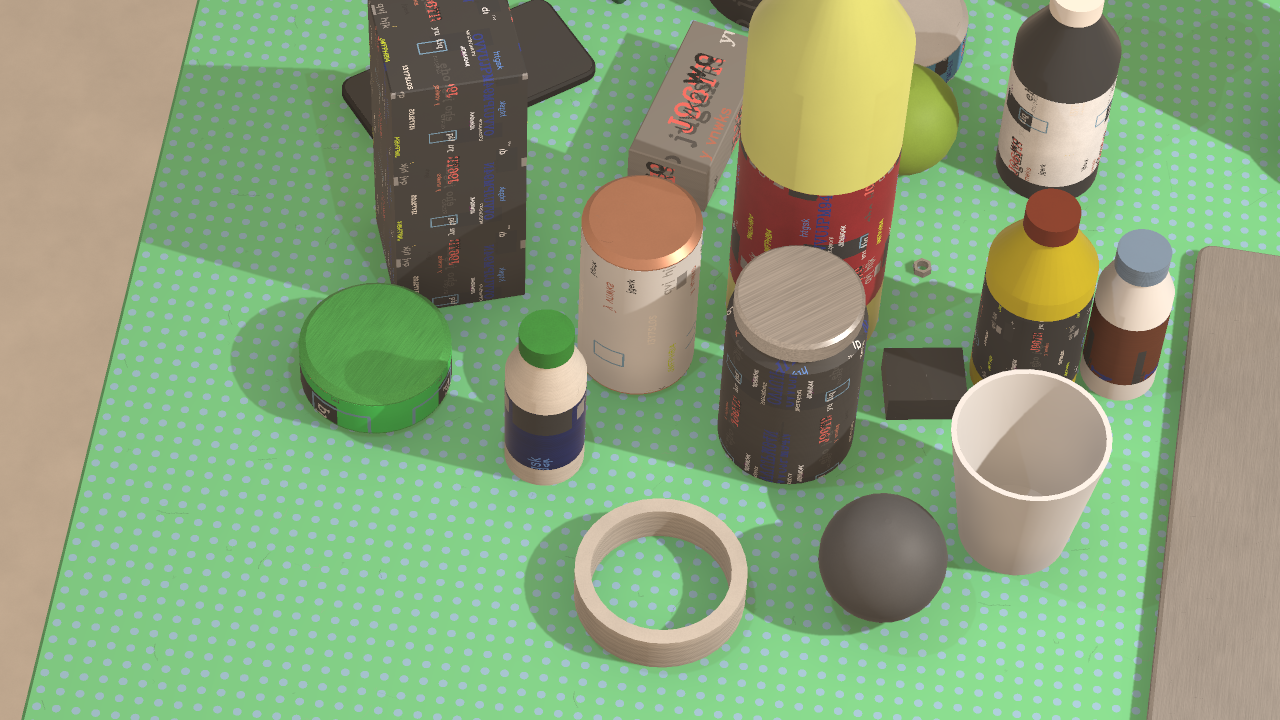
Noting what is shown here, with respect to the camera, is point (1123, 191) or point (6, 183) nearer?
point (1123, 191)

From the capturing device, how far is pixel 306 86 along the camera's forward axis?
87.95 inches

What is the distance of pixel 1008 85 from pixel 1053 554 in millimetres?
293

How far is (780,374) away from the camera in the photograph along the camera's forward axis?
1.987 meters

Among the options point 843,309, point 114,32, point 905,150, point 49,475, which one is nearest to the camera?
point 843,309

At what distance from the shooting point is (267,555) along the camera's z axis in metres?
2.036

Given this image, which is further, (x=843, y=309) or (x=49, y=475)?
(x=49, y=475)

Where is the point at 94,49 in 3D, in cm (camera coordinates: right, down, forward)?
(-49.1, -27.9, 337.1)

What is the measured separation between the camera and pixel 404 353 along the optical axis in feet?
6.810

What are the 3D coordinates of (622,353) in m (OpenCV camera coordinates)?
(-0.010, -0.004, 2.073)

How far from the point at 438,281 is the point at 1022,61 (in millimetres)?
354

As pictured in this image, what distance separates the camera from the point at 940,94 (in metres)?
2.172

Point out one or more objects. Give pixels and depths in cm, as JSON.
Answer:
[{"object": "box", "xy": [694, 113], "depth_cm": 218.4}, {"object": "bottle", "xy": [1036, 292], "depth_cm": 202.4}]

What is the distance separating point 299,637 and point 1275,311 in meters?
0.590

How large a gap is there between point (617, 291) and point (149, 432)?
27.6 cm

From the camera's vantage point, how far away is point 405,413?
2072 mm

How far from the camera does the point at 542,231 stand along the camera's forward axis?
85.61 inches

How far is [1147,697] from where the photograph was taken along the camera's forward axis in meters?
2.000
